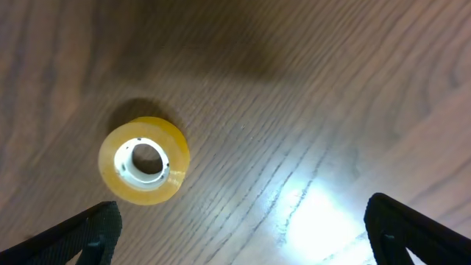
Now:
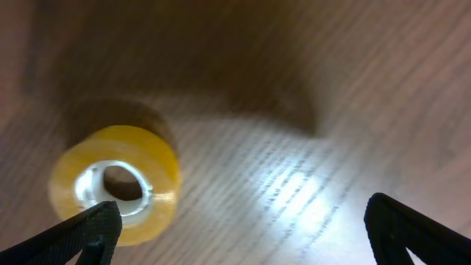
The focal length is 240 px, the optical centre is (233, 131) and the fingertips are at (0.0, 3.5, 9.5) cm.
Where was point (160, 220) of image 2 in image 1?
[174, 185]
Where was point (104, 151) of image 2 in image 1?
[135, 131]
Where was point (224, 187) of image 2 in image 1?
[222, 163]
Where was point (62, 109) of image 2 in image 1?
[106, 106]
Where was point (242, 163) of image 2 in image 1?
[234, 144]
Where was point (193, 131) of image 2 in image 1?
[199, 120]
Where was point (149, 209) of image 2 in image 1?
[165, 177]
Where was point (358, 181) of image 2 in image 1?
[325, 158]
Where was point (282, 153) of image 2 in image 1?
[264, 136]
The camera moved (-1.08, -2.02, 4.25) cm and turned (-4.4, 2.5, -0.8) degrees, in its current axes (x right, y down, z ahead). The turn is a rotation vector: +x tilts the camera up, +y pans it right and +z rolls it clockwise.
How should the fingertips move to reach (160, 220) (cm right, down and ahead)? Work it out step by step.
Match in image 1: (174, 185)
Lens distortion: small
Corrected for the turn = (174, 185) rotated by (4.4, -2.5, 0.8) degrees = (163, 166)
Parallax in y = 166 - 220 = -54 px
Pixels from centre = 166 - 131 = 35 px
Depth = (focal length * move down - pixels from centre * move ahead) / parallax = (240 * (-2.02) - 35 * 4.25) / (-54) = (-484.8 - 148.75) / (-54) = -633.55 / (-54) = 11.7 cm
Right of the camera = (x - centre x) * depth / focal length = (160 - 233) * 11.7 / 240 = -3.6 cm
Down from the camera = (y - centre y) * depth / focal length = (220 - 131) * 11.7 / 240 = 4.3 cm
From the fingertips = (right, down, depth) - fingertips = (-3.6, 4.3, 11.7) - (0.0, 3.5, 9.5) = (-3.6, 0.8, 2.2) cm
Would closing now pinch that exact spot? no
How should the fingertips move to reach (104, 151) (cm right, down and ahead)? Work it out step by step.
Match in image 1: (135, 131)
Lens distortion: small
Corrected for the turn = (135, 131) rotated by (4.4, -2.5, 0.8) degrees = (122, 111)
Parallax in y = 111 - 151 = -40 px
Pixels from centre = 111 - 131 = -20 px
Depth = (focal length * move down - pixels from centre * move ahead) / parallax = (240 * (-2.02) - (-20) * 4.25) / (-40) = (-484.8 - (-85)) / (-40) = -399.8 / (-40) = 10.0 cm
Right of the camera = (x - centre x) * depth / focal length = (104 - 233) * 10.0 / 240 = -5.4 cm
Down from the camera = (y - centre y) * depth / focal length = (151 - 131) * 10.0 / 240 = 0.8 cm
From the fingertips = (right, down, depth) - fingertips = (-5.4, 0.8, 10.0) - (0.0, 3.5, 9.5) = (-5.4, -2.7, 0.5) cm
Would closing now pinch that exact spot? no
